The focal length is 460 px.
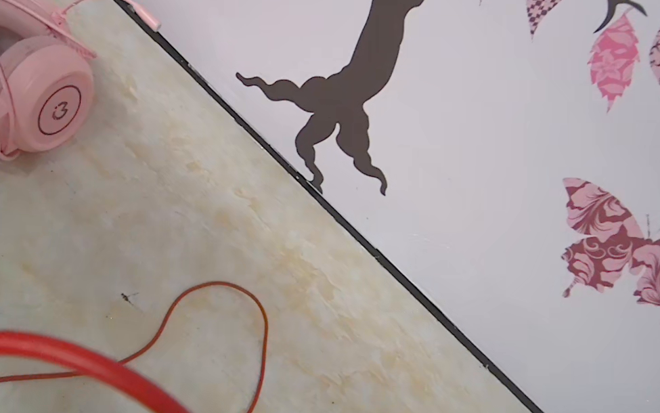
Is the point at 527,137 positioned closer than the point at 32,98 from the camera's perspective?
No

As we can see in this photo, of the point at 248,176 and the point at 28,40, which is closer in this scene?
the point at 28,40

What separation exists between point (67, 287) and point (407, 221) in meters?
0.435

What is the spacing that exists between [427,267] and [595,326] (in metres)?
0.190

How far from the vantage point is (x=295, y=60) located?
59.9cm

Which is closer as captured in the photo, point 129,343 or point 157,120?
point 129,343

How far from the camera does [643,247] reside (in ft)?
1.871

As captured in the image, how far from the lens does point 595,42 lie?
0.497 metres

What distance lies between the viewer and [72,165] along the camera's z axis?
0.414m

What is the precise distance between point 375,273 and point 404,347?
0.090 metres

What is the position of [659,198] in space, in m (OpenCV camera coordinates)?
(0.316, -0.008, 0.544)

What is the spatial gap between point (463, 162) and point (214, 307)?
33.8 centimetres

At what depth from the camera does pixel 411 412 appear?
51.3cm

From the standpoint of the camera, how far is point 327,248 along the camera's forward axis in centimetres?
57.6

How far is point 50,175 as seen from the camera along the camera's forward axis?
0.393 m

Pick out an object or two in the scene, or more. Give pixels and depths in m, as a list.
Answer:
- pink headphones (25,80): 0.332 m

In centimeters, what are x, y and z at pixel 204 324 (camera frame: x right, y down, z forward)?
(-12.0, 10.4, 41.4)

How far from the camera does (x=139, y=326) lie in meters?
0.373
